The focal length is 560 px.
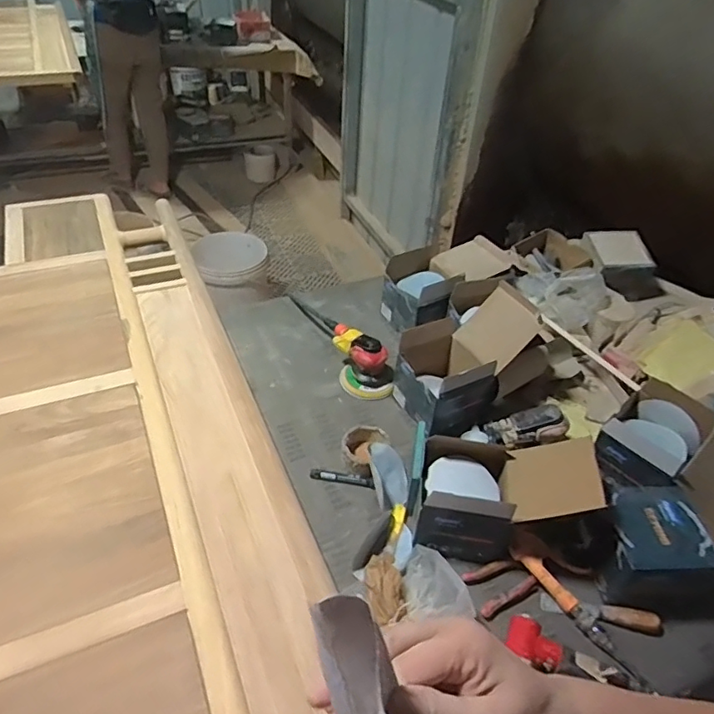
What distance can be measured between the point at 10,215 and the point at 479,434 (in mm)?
1403

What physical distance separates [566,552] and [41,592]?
791 mm

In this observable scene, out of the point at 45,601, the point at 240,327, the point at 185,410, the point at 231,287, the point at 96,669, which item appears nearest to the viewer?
the point at 96,669

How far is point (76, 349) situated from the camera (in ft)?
3.71

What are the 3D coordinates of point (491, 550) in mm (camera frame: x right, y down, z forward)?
(211, 304, 873)

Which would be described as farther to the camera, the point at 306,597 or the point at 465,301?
the point at 465,301

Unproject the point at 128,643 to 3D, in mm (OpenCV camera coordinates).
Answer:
(-281, 353, 684)

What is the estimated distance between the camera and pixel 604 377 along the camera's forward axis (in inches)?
50.85

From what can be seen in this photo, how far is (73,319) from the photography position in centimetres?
120.6

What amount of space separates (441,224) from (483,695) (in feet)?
8.57

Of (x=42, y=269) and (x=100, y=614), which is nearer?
(x=100, y=614)

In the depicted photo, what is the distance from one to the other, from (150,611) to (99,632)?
0.202ft

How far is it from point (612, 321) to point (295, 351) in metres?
0.77

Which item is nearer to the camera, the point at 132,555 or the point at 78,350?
the point at 132,555

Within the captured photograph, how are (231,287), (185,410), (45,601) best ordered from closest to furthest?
(45,601)
(185,410)
(231,287)

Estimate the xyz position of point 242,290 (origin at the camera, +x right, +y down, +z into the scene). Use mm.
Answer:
(-501, -293, 2435)

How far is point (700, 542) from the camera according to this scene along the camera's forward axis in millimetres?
820

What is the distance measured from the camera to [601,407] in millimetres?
1215

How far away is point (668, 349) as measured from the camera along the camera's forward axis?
120.9cm

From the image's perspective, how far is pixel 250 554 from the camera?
823mm

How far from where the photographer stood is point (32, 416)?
0.95 metres

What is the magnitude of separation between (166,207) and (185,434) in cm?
90.9

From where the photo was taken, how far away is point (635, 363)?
4.044 feet
